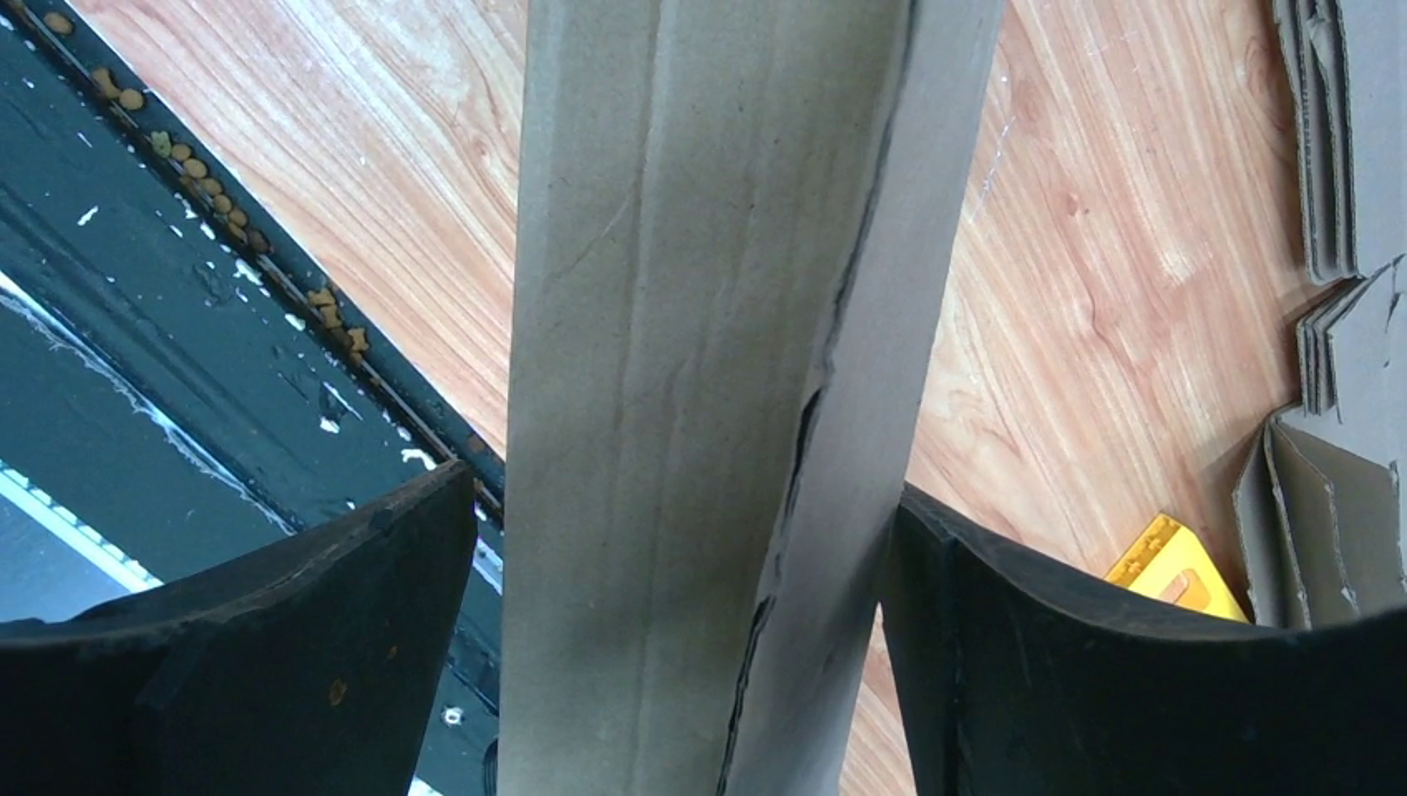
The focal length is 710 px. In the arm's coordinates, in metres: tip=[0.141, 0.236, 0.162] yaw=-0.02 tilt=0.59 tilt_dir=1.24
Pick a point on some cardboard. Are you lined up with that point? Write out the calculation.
Cardboard: pixel (745, 161)
Where the gripper would land: (667, 479)
Gap right in the image ~ 0.006 m
Gap up in the image ~ 0.064 m
Image right, in the arm's axes = (cos(yaw), sin(yaw)) = (cos(-0.02), sin(-0.02)) = (1.000, -0.020)
Image up, in the arm's axes = (-sin(yaw), cos(yaw)) = (0.020, 1.000)
Move = gap right * image right + gap up * image up = 0.006 * (1.000, -0.020) + 0.064 * (0.020, 1.000) = (0.007, 0.064) m
Target = tip + move = (0.141, 0.236) + (0.007, 0.064) = (0.148, 0.300) m
Distance to move = sqrt(0.007**2 + 0.064**2) = 0.064 m
Lined up (within 0.02 m)? 0.064 >= 0.02, so no
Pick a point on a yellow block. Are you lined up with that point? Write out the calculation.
Yellow block: pixel (1165, 563)
Where the gripper would land: (667, 479)
Gap right in the image ~ 0.278 m
Gap up in the image ~ -0.134 m
Image right, in the arm's axes = (cos(yaw), sin(yaw)) = (cos(-0.02), sin(-0.02)) = (1.000, -0.020)
Image up, in the arm's axes = (-sin(yaw), cos(yaw)) = (0.020, 1.000)
Move = gap right * image right + gap up * image up = 0.278 * (1.000, -0.020) + (-0.134) * (0.020, 1.000) = (0.275, -0.140) m
Target = tip + move = (0.141, 0.236) + (0.275, -0.140) = (0.416, 0.096) m
Distance to move = sqrt(0.275**2 + (-0.140)**2) = 0.309 m
Lined up (within 0.02 m)? 0.309 >= 0.02, so no
